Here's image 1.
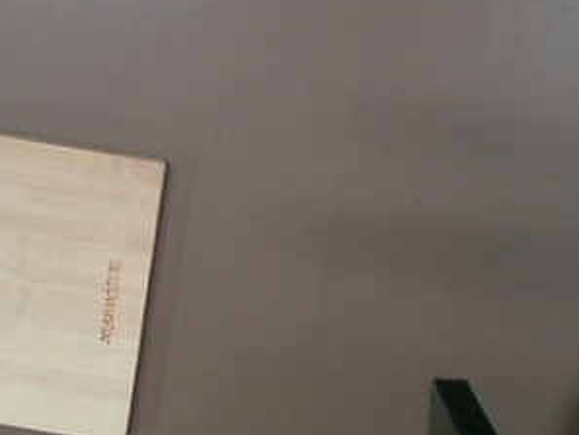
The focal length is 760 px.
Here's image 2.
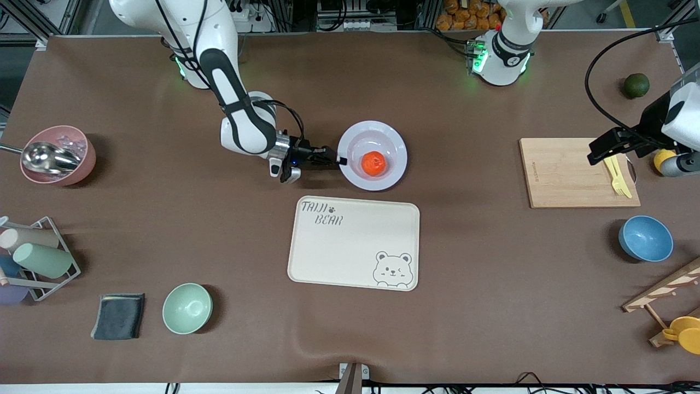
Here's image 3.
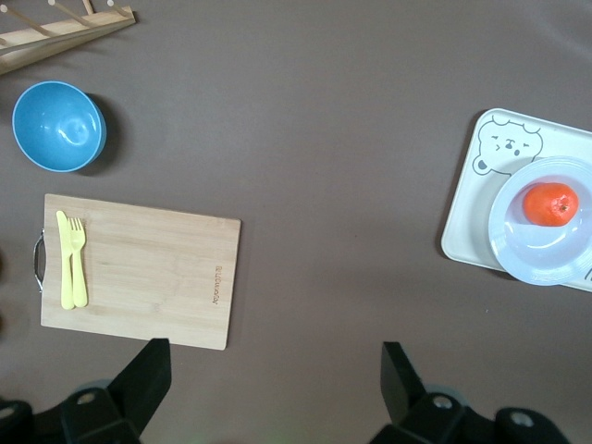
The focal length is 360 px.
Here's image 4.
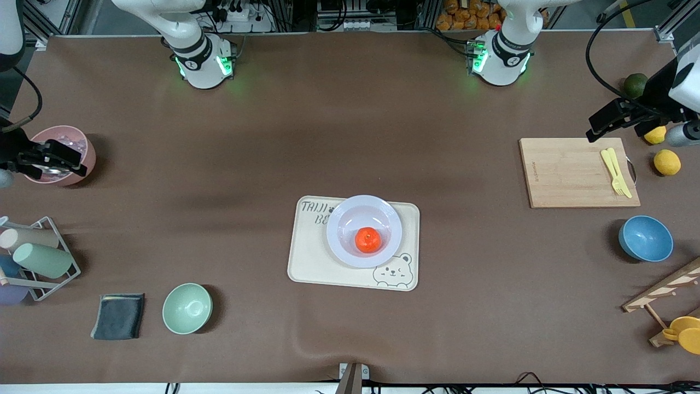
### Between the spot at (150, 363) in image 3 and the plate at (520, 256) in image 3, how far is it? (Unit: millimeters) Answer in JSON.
{"answer_mm": 671}

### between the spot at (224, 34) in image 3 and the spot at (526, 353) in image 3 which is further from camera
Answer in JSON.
{"answer": "spot at (526, 353) in image 3"}

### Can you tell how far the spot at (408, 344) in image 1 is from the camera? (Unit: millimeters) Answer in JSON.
{"answer_mm": 634}

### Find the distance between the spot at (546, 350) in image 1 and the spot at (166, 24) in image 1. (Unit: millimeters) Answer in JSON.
{"answer_mm": 403}

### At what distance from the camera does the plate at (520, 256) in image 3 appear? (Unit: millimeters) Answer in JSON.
{"answer_mm": 631}

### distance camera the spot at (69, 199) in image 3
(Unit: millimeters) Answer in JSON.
{"answer_mm": 599}

